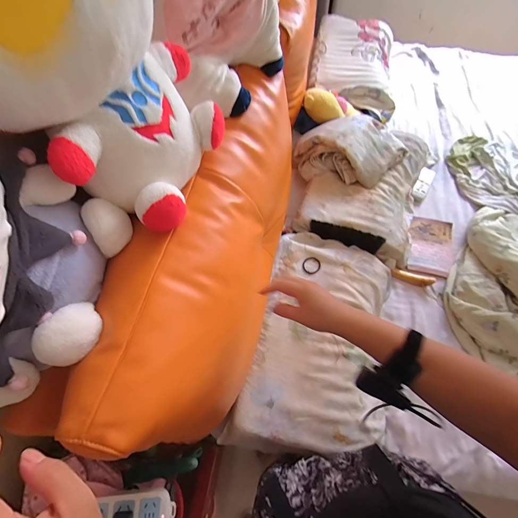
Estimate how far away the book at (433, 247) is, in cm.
96.9
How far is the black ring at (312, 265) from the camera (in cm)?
86.5
